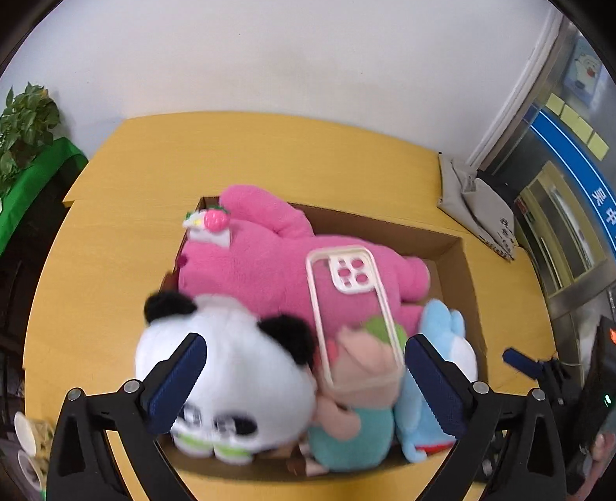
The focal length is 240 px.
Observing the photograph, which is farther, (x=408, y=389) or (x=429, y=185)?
(x=429, y=185)

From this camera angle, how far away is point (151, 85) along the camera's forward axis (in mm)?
523

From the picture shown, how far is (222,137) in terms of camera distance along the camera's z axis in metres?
0.566

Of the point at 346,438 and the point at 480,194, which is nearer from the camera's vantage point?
the point at 346,438

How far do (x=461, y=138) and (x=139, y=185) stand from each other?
40.31 inches

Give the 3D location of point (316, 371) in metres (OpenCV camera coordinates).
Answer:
(0.009, 0.115, 0.211)

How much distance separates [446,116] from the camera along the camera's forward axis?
0.638 m

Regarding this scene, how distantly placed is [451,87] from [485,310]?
0.671 m

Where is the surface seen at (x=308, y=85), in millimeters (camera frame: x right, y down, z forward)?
(2, -493, 603)

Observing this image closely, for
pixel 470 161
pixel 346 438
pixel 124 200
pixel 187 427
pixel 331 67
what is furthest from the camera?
pixel 470 161

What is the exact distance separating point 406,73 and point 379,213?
473 millimetres

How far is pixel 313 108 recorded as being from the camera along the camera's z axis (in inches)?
26.32

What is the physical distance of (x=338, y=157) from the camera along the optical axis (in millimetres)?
603

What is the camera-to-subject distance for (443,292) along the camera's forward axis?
396mm

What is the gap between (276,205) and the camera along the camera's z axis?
1.014 ft

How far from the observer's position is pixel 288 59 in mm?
526

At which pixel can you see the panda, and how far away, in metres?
[227,371], 0.144 metres

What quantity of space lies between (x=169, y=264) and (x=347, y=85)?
0.670 m
